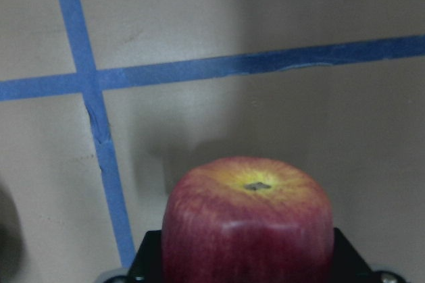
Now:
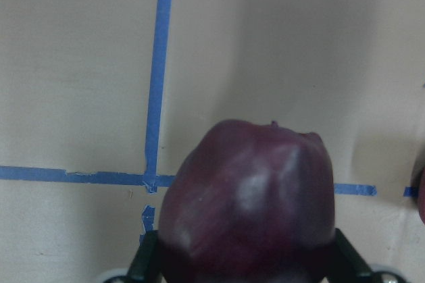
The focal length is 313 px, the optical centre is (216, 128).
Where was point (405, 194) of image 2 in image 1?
out of view
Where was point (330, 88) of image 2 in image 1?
out of view
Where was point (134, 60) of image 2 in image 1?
out of view
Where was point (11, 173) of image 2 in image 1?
[374, 50]
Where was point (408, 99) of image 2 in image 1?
out of view
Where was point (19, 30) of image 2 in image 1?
out of view
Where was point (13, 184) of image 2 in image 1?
[376, 67]
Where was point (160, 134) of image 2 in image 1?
out of view
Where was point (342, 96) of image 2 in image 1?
out of view
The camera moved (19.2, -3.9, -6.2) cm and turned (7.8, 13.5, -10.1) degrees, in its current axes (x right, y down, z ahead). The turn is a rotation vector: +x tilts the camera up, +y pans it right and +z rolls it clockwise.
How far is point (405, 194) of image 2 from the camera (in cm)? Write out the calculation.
Same point in image 1: out of view, so can't triangulate
Estimated depth ~ 29.8 cm
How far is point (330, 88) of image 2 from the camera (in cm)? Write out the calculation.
Same point in image 1: out of view, so can't triangulate
Estimated depth ~ 26.5 cm
